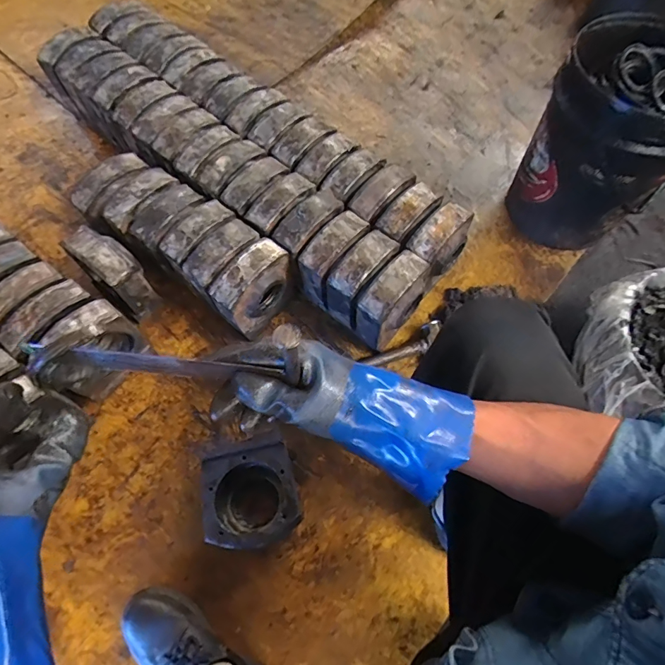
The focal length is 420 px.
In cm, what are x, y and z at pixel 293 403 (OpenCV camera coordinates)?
(-3.2, 5.8, 33.8)

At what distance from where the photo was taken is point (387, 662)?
2.291 ft

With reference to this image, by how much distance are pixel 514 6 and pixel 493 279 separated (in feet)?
5.308

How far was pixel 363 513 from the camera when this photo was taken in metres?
0.807

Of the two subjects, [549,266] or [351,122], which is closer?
[549,266]

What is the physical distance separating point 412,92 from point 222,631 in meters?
1.527

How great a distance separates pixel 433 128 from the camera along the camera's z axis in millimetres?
1328

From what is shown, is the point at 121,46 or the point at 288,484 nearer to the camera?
the point at 288,484

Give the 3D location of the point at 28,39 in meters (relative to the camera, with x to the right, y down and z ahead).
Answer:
(-0.980, -0.946, 1.340)

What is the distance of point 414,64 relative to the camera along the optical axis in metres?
1.442

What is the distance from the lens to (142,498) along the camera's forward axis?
805 mm

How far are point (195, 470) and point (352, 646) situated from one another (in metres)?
0.421

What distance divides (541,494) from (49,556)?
842mm

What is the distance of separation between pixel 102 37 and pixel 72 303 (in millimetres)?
808

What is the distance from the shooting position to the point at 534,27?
2002mm

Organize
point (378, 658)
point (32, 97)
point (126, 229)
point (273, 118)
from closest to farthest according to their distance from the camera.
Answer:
point (378, 658) < point (126, 229) < point (273, 118) < point (32, 97)

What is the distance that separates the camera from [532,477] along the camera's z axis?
1.138 feet

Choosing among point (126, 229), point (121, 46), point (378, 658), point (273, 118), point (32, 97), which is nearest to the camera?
point (378, 658)

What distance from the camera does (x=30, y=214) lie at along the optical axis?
1.065 metres

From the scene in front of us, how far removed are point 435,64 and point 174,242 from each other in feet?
3.950

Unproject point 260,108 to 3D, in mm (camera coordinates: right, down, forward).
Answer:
(-171, -531, 984)

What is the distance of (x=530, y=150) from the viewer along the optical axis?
105.3 centimetres
